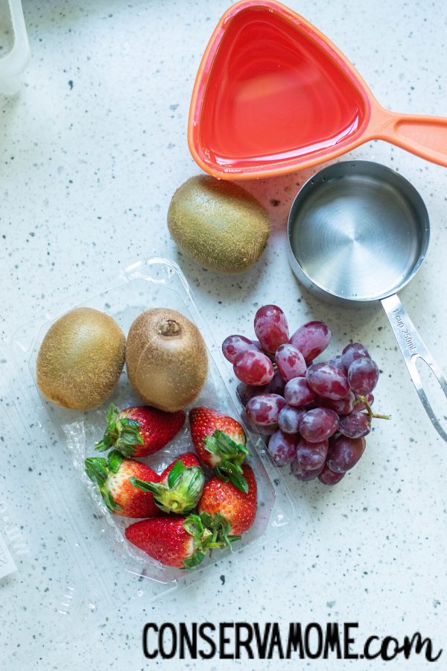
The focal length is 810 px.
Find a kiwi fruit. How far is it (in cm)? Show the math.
Pixel: (218, 224)
Edges: (175, 192), (260, 254)
Apparent size = sqrt((260 - 175)^2 + (254 - 192)^2) = 105 px
Physical size ≈ 6.7 cm
Distance = focal length * physical size / apparent size = 810 * 6.7 / 105 = 51.7 cm
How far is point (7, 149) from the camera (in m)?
0.563
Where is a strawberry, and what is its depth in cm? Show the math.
Pixel: (173, 540)
Edges: (126, 532), (222, 546)
Apparent size = sqrt((222 - 126)^2 + (546 - 532)^2) = 97 px
Physical size ≈ 5.9 cm
Distance = focal length * physical size / apparent size = 810 * 5.9 / 97 = 49.3 cm
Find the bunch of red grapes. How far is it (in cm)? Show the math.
Pixel: (304, 396)
Edges: (255, 317), (352, 467)
Apparent size = sqrt((352 - 255)^2 + (467 - 317)^2) = 179 px
Physical size ≈ 11.1 cm
Distance = focal length * physical size / apparent size = 810 * 11.1 / 179 = 50.2 cm
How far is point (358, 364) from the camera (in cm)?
48.8
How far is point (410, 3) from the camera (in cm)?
57.4
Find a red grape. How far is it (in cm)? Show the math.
Pixel: (271, 327)
Edges: (267, 305), (274, 353)
Apparent size = sqrt((274 - 267)^2 + (353 - 305)^2) = 49 px
Physical size ≈ 3.1 cm
Distance = focal length * physical size / apparent size = 810 * 3.1 / 49 = 51.2 cm
